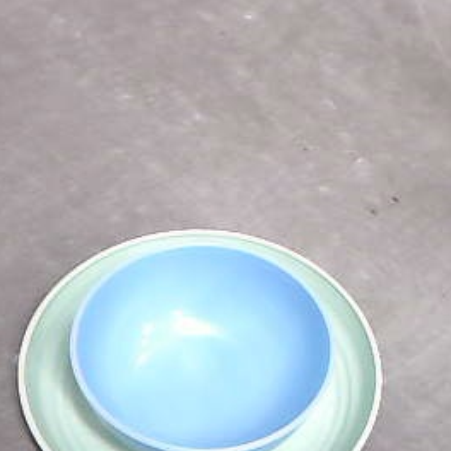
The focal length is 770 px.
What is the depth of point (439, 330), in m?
0.507
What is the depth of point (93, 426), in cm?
42.8
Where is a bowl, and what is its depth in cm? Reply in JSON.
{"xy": [199, 340], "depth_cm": 47.5}
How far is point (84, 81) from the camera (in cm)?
61.7
